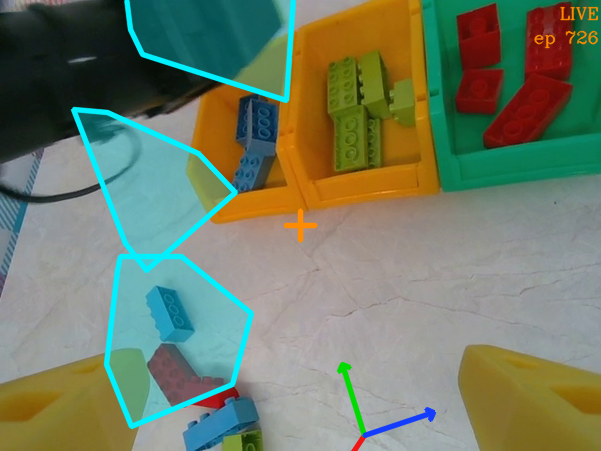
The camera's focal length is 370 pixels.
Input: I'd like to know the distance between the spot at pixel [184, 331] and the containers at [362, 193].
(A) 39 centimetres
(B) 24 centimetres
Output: (B)
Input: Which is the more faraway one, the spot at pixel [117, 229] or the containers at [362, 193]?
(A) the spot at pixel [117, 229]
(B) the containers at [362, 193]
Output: (A)
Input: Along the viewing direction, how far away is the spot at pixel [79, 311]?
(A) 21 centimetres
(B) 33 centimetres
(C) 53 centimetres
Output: (C)
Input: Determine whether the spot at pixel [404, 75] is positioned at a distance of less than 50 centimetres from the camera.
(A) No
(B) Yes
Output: (B)
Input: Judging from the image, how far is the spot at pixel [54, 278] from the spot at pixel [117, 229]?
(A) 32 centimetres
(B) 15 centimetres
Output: (B)
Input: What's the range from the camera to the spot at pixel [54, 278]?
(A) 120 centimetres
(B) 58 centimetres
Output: (B)
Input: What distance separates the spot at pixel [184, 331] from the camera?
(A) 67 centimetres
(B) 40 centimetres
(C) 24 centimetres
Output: (B)
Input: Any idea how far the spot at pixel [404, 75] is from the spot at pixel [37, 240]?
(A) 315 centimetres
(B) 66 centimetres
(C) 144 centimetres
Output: (B)
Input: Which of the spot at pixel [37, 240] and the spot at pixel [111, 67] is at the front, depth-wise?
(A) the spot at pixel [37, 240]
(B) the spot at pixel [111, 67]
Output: (B)
